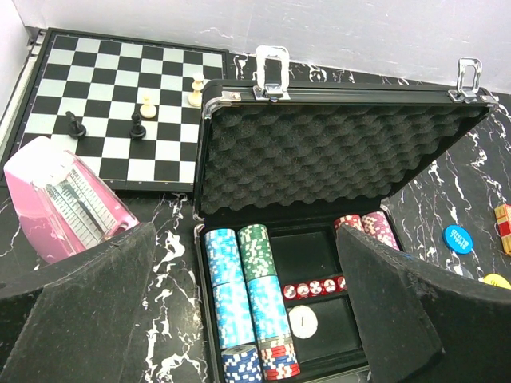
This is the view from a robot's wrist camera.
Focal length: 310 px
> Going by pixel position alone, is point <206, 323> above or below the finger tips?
Below.
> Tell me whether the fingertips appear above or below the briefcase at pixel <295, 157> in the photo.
Below.
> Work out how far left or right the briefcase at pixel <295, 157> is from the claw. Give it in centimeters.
5.2 centimeters to the right.
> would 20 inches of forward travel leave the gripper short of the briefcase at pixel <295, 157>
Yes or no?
No.
